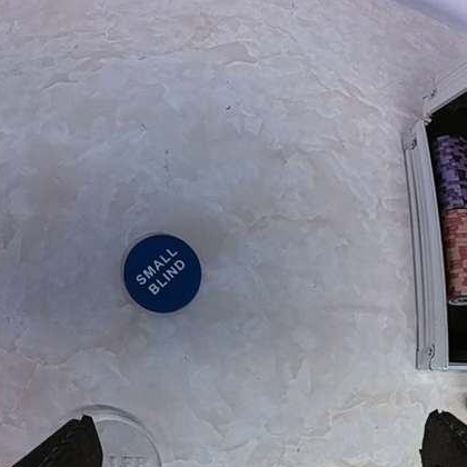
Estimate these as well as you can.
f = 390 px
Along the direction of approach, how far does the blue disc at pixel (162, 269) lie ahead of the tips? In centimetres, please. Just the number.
14.6
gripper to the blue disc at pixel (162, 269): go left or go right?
left
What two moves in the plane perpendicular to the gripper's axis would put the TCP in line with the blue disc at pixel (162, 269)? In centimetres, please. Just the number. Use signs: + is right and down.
[-5.7, 2.9]
